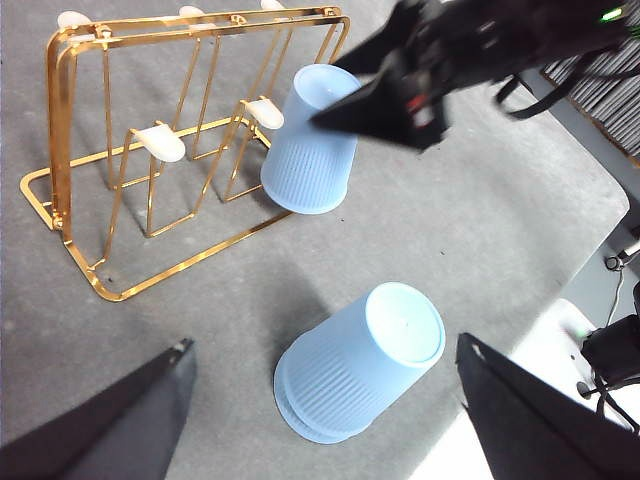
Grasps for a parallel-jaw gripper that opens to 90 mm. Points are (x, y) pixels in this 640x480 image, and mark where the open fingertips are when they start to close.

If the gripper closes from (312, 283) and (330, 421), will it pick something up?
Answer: No

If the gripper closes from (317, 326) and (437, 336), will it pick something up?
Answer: Yes

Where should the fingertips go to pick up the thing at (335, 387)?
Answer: [[366, 281], [399, 412]]

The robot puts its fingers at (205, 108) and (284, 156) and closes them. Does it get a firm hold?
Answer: No

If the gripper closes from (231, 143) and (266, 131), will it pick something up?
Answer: Yes

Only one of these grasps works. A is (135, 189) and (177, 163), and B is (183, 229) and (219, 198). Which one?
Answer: A

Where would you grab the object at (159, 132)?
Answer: [[120, 141], [181, 199]]

